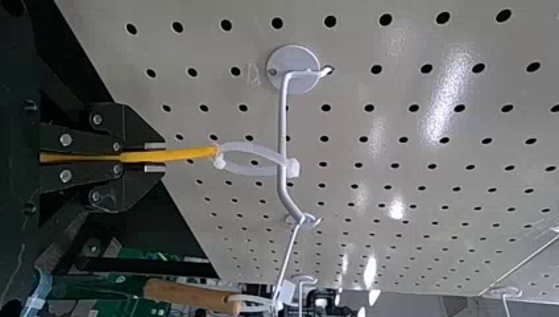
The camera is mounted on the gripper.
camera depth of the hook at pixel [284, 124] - 6 inches.
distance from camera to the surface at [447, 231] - 12 inches.
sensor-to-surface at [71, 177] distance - 4 inches.
